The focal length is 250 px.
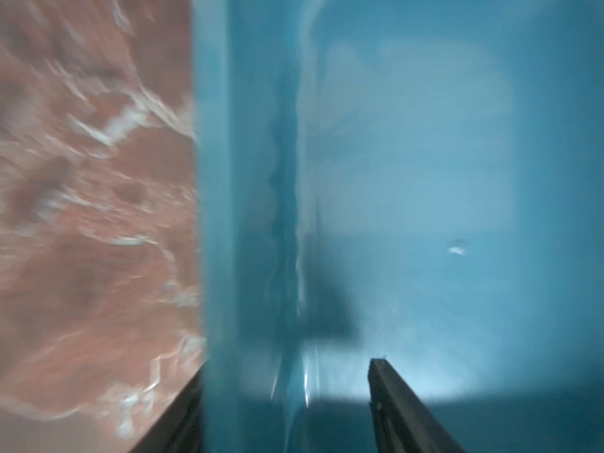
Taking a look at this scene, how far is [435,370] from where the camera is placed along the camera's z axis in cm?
11.3

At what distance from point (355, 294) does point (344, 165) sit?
0.169ft

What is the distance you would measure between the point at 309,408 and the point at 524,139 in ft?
0.460

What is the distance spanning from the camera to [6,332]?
0.108 m

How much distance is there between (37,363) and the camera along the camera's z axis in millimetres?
109

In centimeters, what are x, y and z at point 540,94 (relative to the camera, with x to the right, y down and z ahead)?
(9.3, -4.8, 10.2)

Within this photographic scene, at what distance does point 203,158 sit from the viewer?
106 millimetres

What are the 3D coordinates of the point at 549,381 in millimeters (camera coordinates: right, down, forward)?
(108, 63, 115)

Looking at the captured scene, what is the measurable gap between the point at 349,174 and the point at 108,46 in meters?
0.112

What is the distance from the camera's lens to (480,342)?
113 millimetres

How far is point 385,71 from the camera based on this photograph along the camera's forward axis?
0.347 ft

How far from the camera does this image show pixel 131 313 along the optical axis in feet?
0.356

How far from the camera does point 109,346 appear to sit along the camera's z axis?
0.109 m

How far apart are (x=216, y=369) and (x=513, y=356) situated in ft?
0.410

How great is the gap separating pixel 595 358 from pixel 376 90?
142mm

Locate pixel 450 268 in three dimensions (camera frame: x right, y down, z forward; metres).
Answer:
(0.063, 0.016, 0.110)

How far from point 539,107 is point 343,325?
0.113 metres

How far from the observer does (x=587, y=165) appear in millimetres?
108
